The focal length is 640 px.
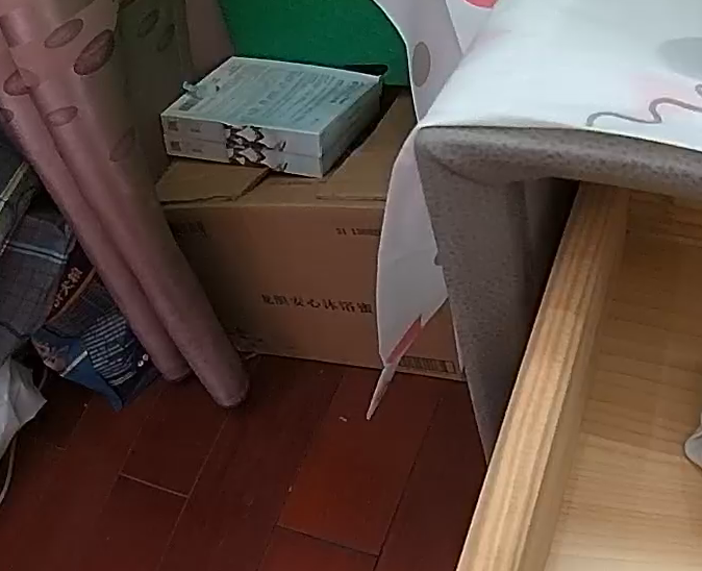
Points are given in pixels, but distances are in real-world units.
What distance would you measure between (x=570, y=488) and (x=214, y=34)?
53.2cm

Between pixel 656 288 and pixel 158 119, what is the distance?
0.443 m

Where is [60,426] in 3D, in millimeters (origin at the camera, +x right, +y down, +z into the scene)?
(-348, 139, 694)

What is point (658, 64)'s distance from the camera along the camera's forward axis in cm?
14.7

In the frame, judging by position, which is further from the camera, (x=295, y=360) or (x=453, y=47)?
(x=295, y=360)

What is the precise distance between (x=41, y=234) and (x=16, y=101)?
175 millimetres

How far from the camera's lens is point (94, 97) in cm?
36.5

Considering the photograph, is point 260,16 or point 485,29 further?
point 260,16

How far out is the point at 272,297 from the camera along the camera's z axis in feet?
1.893

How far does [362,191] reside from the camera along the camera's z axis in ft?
1.572

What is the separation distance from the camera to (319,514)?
20.61 inches

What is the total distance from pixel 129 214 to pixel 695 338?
0.365 meters

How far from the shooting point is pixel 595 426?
0.695 feet

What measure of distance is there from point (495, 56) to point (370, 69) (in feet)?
1.378

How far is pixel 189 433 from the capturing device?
622 millimetres

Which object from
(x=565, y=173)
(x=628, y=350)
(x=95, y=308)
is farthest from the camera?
(x=95, y=308)

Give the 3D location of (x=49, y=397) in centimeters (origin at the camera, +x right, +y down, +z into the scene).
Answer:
(-38.0, 11.0, 73.2)

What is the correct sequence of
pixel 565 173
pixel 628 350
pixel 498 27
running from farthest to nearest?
pixel 628 350, pixel 498 27, pixel 565 173

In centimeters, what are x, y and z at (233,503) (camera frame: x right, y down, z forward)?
(-11.2, 19.1, 55.6)

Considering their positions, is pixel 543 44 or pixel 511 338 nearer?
pixel 543 44

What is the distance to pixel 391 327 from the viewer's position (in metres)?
0.241

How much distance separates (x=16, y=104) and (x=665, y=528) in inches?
17.71

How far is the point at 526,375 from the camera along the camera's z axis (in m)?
0.163
